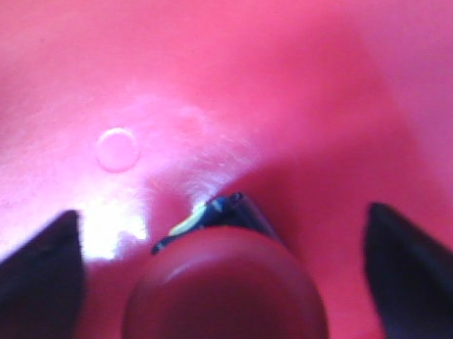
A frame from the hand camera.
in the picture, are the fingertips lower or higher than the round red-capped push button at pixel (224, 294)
higher
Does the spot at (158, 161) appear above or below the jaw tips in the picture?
above
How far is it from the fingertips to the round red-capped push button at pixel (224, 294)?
approx. 0.034 m
